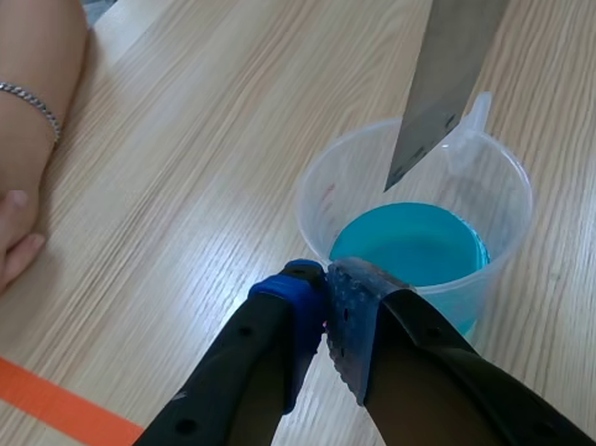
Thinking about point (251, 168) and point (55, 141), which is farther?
point (55, 141)

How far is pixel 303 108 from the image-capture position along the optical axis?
14.92 inches

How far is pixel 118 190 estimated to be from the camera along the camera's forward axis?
35.9cm

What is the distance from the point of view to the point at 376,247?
0.264 metres

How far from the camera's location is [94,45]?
49.0 cm

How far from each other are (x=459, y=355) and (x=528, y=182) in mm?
135

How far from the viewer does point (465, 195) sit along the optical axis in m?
0.240

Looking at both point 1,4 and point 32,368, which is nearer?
point 32,368

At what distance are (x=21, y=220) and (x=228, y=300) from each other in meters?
0.147

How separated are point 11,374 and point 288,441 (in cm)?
17.5

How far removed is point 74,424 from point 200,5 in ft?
1.340

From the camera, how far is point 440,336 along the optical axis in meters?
0.082

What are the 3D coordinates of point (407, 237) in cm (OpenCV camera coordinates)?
(5.9, 0.8, 26.6)

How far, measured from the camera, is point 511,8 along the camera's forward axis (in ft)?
1.344

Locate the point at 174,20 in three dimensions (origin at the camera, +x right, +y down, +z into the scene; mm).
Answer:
(-121, -199, 490)

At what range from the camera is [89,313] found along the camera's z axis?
0.297m

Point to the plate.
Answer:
(455, 51)

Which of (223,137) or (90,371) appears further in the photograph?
(223,137)

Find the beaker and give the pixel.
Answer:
[419, 218]
